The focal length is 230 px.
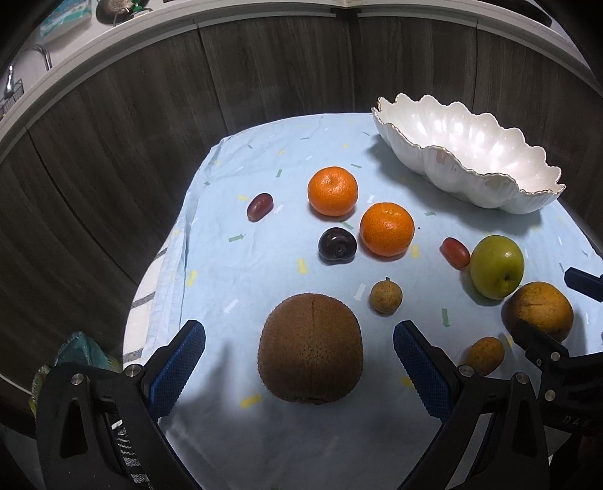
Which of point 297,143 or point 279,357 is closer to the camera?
point 279,357

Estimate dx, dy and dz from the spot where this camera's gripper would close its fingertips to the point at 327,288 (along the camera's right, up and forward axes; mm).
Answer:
(21, 11, 38)

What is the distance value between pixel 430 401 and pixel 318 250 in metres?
0.146

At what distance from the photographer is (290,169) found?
28.1 cm

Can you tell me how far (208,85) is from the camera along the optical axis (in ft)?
1.196

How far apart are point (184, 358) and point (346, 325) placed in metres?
0.075

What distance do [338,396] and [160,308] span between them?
15.9cm

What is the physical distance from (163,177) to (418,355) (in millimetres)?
539

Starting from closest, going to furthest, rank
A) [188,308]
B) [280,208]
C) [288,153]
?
[188,308]
[280,208]
[288,153]

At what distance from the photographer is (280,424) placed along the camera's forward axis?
0.111m

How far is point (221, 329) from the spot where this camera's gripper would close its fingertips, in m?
0.065

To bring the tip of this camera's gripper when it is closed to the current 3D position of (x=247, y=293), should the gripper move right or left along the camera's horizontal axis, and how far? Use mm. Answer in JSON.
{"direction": "left", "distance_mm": 39}

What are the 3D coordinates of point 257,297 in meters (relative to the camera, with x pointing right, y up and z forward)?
(-0.031, -0.031, 0.170)

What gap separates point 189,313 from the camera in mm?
166

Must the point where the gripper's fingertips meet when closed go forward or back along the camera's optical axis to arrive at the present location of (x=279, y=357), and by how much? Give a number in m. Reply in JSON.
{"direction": "back", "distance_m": 0.033}

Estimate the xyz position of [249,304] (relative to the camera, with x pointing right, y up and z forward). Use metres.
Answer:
(-0.037, -0.036, 0.167)

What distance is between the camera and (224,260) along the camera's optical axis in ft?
0.648

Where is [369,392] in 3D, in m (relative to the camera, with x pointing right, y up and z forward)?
(0.042, -0.082, 0.117)

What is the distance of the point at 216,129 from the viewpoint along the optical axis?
0.445 metres

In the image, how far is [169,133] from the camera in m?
0.381

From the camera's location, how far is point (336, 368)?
3.61 inches

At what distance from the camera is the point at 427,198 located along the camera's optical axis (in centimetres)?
22.1

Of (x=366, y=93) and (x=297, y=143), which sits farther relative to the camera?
(x=366, y=93)

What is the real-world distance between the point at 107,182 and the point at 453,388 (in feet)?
1.867

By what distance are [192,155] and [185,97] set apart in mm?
138

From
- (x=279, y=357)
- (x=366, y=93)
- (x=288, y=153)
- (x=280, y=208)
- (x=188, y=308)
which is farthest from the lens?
(x=366, y=93)
